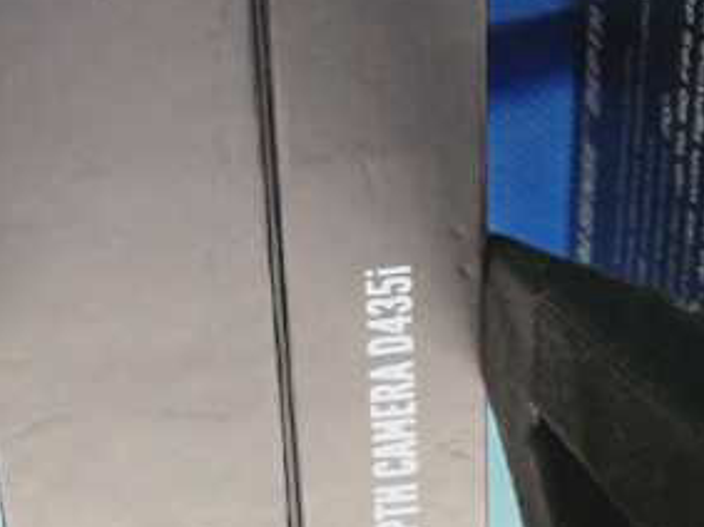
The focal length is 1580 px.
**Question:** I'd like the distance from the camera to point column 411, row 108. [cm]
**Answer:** 14.3 cm

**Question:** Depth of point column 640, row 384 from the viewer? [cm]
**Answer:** 11.4 cm

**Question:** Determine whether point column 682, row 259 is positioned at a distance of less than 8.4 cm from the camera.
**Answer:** no

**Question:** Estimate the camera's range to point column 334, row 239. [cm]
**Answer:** 14.9 cm

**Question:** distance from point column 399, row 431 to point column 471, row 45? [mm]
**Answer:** 41 mm

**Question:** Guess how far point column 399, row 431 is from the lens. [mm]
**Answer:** 160 mm

